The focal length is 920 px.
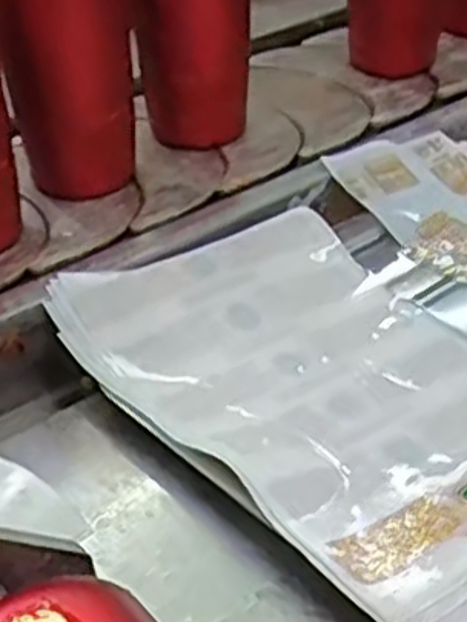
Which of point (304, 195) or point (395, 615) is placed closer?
point (395, 615)

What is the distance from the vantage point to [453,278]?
2.012ft

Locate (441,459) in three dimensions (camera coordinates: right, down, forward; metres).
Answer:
(0.107, 0.076, 0.463)

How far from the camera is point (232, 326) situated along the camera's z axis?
565mm

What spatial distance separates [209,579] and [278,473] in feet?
0.201

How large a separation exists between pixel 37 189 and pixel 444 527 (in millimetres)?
413

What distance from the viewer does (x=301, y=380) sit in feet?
1.735

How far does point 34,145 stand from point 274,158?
17.5cm

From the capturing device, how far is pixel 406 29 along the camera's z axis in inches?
32.72

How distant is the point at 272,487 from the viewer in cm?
43.1

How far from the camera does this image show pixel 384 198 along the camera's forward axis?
67.7cm

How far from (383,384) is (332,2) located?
542 mm

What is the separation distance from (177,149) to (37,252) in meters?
0.175

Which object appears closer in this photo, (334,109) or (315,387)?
(315,387)

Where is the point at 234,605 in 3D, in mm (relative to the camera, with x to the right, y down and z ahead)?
(0, 135, 408)

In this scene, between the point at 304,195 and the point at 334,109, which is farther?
the point at 334,109

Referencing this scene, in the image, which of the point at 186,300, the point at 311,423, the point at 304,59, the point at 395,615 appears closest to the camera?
the point at 395,615

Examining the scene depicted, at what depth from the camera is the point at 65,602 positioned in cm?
24.0

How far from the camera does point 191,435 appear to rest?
1.549 ft

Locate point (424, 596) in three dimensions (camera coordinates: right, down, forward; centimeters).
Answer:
(8.1, 12.1, 37.4)

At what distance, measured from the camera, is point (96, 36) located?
0.631 metres

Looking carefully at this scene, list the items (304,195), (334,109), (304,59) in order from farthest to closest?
(304,59) → (334,109) → (304,195)

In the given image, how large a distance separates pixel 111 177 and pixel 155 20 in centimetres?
11.8
